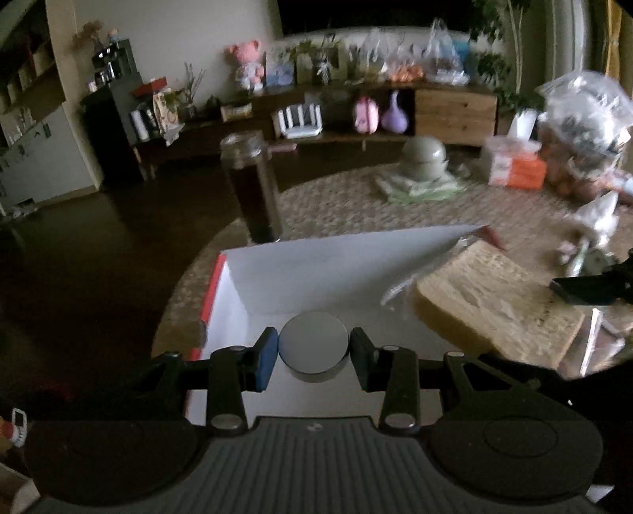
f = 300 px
Input: Work out how far the spot at <426, 241> is from the camera's viewpoint. (Unit: m) Answer in JSON.
Output: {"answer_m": 0.29}
Input: I need the actual distance from the spot at <91, 297> to the spot at <130, 121>, not the on-screen one. (Unit: m) Answer in JSON.
Output: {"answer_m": 1.39}
Input: how much further is the spot at <91, 297> than the spot at <548, 213> from the cam
(Unit: m) Answer in JSON.
Output: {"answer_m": 0.81}
Input: Which is nearer in depth, the spot at <130, 121> or the spot at <367, 269>? Answer in JSON.
Output: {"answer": "spot at <367, 269>"}
Input: Which is the closer of the two, the spot at <441, 38> or the spot at <176, 110>? Answer in JSON.
Output: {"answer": "spot at <441, 38>"}
Input: From the spot at <176, 110>, how far is the spot at <367, 269> (m)? Answer in JSON.
Output: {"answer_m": 2.23}
